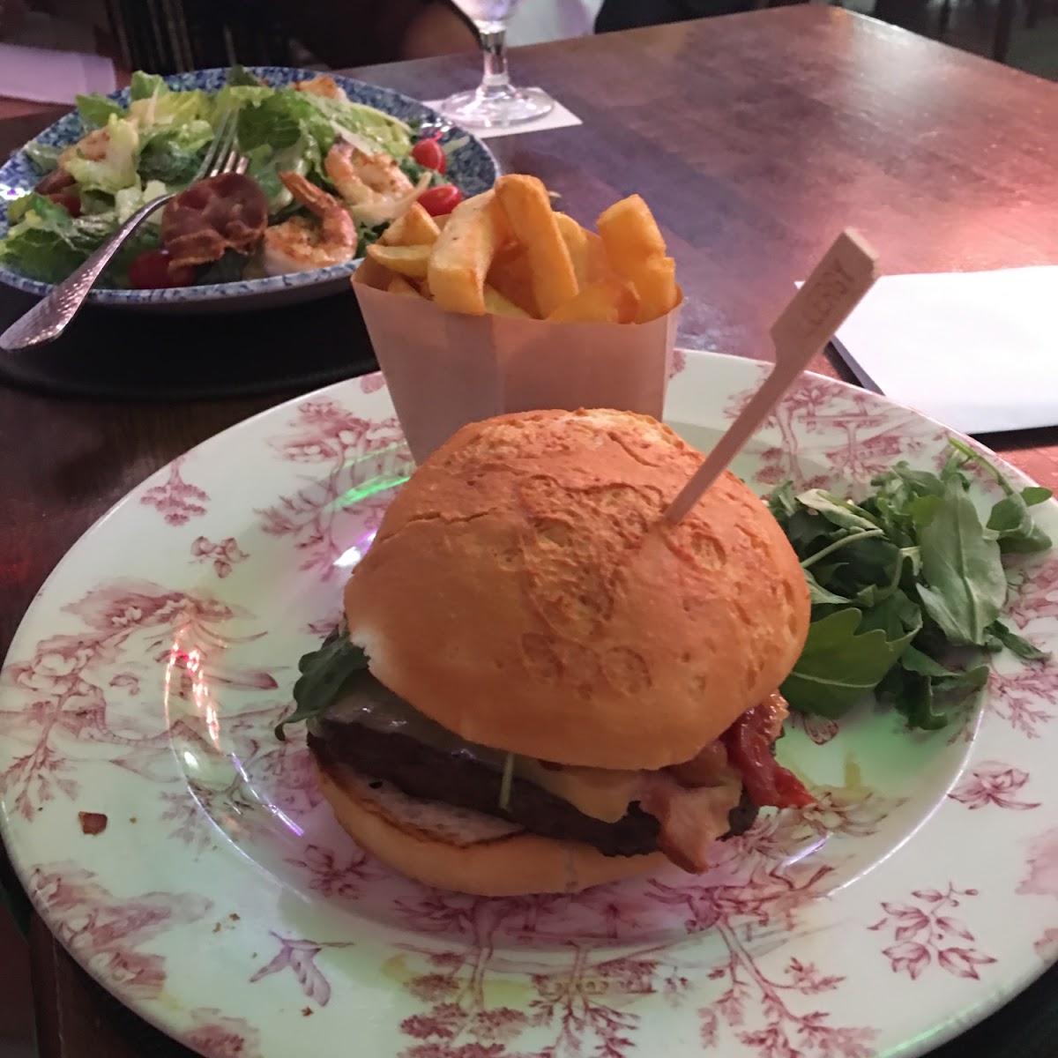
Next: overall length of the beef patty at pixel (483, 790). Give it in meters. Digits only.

0.111

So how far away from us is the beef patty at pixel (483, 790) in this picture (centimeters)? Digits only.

38.6

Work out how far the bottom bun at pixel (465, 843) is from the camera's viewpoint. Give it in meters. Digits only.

0.383

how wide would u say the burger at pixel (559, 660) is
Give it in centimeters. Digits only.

12.0

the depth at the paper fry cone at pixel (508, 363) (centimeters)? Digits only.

46.9

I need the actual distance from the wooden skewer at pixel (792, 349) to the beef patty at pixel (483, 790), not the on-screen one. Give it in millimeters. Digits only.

134

